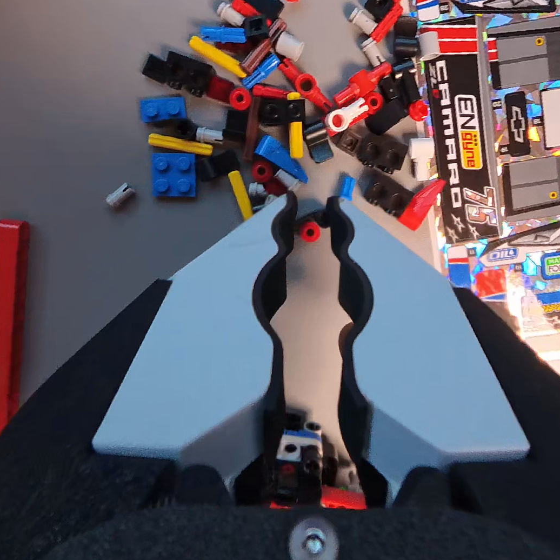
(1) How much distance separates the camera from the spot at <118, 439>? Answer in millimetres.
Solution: It's roughly 69 millimetres from the lens.
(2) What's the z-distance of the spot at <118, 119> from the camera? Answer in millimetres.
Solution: That's 165 millimetres.
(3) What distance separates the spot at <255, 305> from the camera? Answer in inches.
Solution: About 3.6 inches from the camera.
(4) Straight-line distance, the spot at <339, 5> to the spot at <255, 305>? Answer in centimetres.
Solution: My estimate is 12.6 centimetres.
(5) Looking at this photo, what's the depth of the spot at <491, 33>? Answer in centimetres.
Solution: About 14.8 centimetres from the camera.
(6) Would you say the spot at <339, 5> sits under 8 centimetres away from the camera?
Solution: No.
